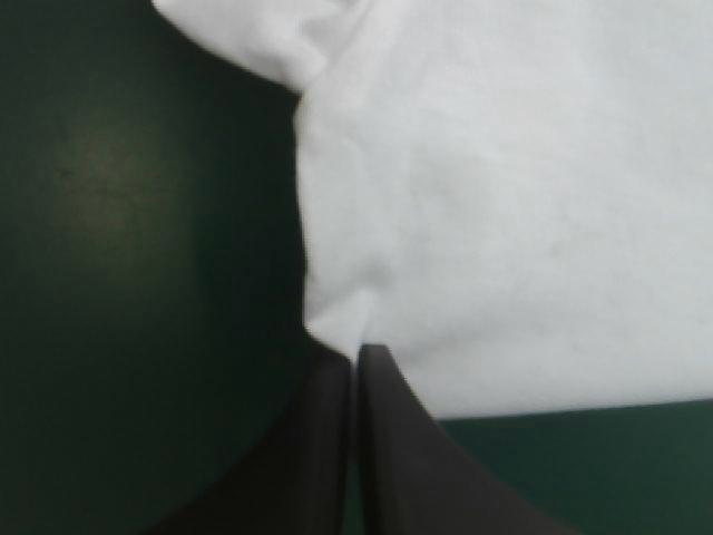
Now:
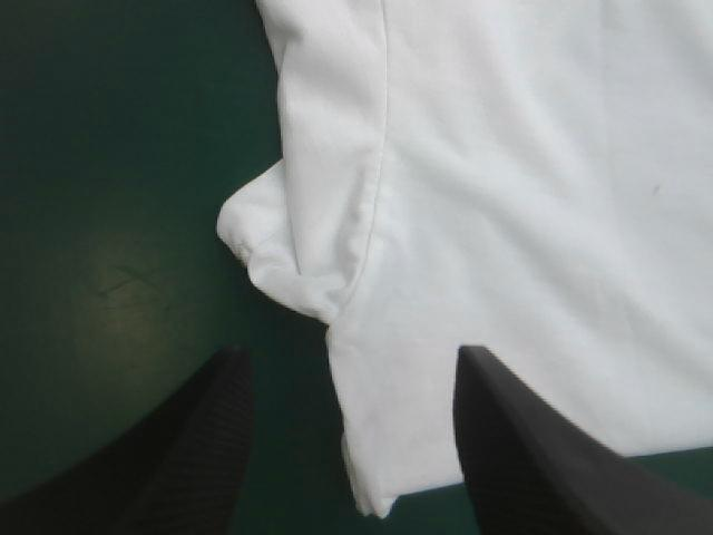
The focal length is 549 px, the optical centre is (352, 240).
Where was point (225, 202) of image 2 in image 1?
out of view
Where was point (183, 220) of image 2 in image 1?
out of view
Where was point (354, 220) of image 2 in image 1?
out of view
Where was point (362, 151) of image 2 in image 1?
out of view
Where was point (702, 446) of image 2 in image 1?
out of view
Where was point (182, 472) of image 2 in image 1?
on the gripper
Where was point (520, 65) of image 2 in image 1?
out of view
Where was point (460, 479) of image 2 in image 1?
[523, 405]
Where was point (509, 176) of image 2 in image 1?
out of view
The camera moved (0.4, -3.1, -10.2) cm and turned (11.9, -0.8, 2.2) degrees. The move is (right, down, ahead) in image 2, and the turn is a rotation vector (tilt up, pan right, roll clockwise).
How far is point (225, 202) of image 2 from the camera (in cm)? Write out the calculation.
Same point in image 1: out of view, so can't triangulate
Depth by eye: about 22.5 cm
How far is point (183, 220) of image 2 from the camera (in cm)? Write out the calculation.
Same point in image 1: out of view, so can't triangulate
Depth by eye: about 23.1 cm
